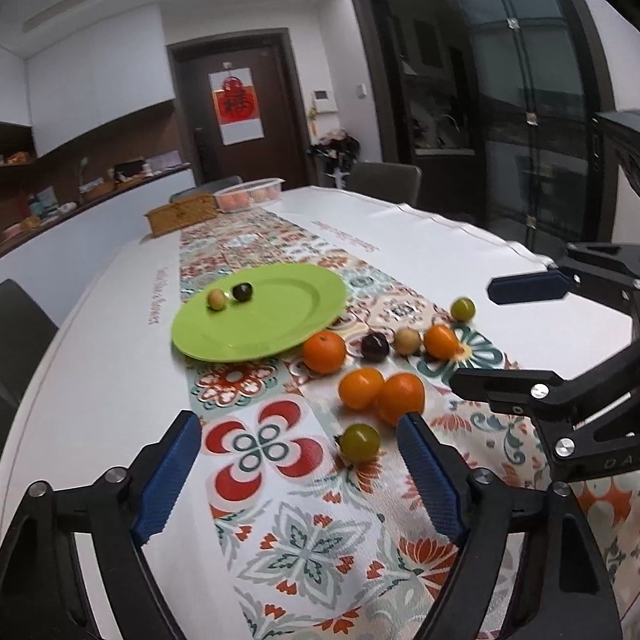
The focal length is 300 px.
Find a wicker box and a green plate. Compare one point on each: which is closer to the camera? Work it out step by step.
Wicker box: pixel (175, 216), depth ≈ 95.7 cm
Green plate: pixel (295, 301), depth ≈ 38.2 cm
Compare the depths: 38.2 < 95.7
Closer to the camera: green plate
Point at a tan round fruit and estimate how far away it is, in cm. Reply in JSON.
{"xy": [407, 340], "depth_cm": 25.9}
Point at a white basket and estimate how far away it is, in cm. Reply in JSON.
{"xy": [251, 194], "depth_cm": 98.1}
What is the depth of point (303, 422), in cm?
23.2
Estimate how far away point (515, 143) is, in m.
0.907
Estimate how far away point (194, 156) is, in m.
1.891
